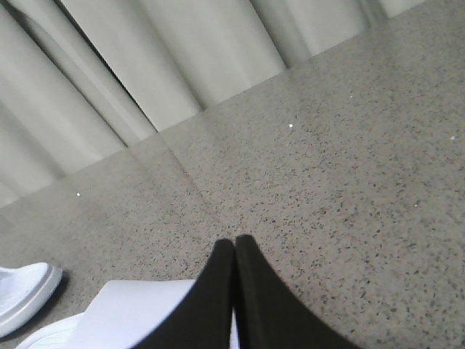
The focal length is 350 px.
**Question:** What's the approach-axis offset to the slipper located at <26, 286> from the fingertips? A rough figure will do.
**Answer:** Ignoring sideways offset, the slipper located at <26, 286> is ahead of the fingertips along the approach axis by 0.21 metres.

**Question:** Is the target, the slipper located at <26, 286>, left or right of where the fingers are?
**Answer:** From the hand's current position, the slipper located at <26, 286> is to the left.

